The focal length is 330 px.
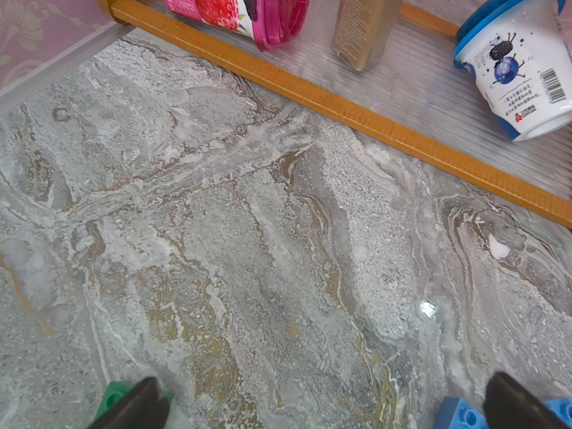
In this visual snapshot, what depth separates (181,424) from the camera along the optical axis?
0.675ft

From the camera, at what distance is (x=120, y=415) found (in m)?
0.084

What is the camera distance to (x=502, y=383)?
83 mm

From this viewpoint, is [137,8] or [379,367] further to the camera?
[137,8]

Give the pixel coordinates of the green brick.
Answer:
(111, 392)

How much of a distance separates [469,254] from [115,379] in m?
0.265

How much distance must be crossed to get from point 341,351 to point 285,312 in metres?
0.046

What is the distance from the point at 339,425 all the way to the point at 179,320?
0.120 meters

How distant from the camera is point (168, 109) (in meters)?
0.290

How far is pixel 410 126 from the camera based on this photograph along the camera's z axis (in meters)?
0.304

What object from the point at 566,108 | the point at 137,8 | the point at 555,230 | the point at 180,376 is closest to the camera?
the point at 180,376

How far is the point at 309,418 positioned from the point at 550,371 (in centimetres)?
18.7

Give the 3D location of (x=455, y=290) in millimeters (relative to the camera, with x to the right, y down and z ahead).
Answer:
(136, 57, 250)

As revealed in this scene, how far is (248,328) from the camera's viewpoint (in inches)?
9.00

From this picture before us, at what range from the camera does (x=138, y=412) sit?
0.089 metres

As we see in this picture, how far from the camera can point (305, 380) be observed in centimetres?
21.9

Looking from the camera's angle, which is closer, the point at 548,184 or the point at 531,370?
the point at 531,370

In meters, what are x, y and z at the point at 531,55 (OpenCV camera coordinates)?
(0.209, -0.126, 0.253)
